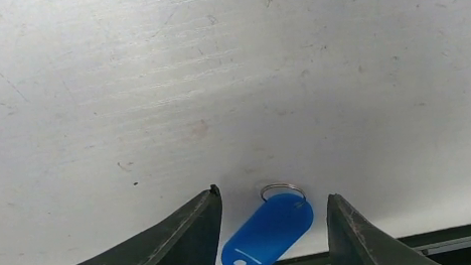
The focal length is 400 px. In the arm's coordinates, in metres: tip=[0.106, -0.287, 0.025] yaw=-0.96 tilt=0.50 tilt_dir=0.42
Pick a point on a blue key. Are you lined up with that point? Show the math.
Blue key: at (268, 233)
Going straight down, the gripper lands at: (269, 184)
Error right in the picture: about 0.000 m
Error up in the picture: about -0.022 m
Picture right, in the arm's axes = (cos(yaw), sin(yaw)) = (cos(-0.96), sin(-0.96)) = (0.574, -0.819)
Picture up, in the arm's axes = (-sin(yaw), cos(yaw)) = (0.819, 0.574)
Move = error right * picture right + error up * picture up = 0.000 * (0.574, -0.819) + (-0.022) * (0.819, 0.574) = (-0.018, -0.013) m
Goal = tip + move = (0.106, -0.287) + (-0.018, -0.013) = (0.088, -0.300) m
Distance to move = sqrt((-0.018)^2 + (-0.013)^2) = 0.022 m
Lined up (within 0.02 m)? 0.022 >= 0.02, so no
